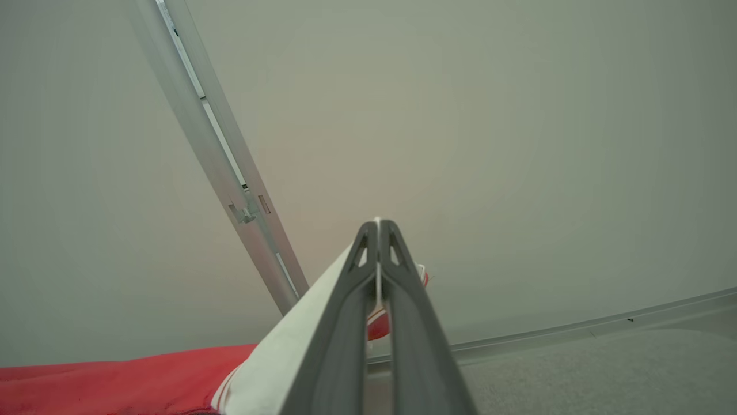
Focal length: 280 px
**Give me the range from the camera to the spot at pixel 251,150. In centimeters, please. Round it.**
40 cm.

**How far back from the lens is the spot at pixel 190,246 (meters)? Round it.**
0.47 m.

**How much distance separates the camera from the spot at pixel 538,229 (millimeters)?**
443 mm.

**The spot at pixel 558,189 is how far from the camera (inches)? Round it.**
16 in.

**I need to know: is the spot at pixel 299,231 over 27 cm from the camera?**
Yes.

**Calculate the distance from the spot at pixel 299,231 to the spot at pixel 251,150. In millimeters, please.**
144 mm.

